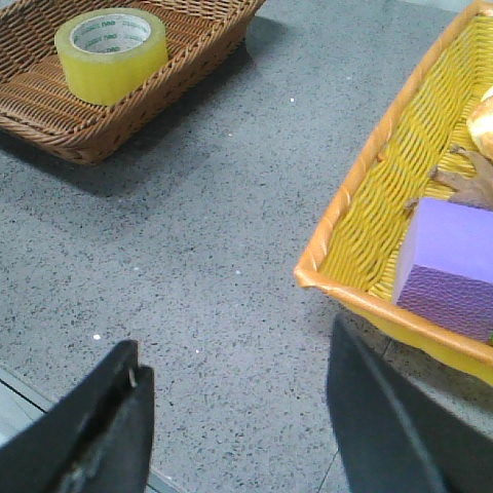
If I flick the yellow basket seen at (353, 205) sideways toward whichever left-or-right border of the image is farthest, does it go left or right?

left

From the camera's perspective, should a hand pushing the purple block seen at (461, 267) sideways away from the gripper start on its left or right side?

left

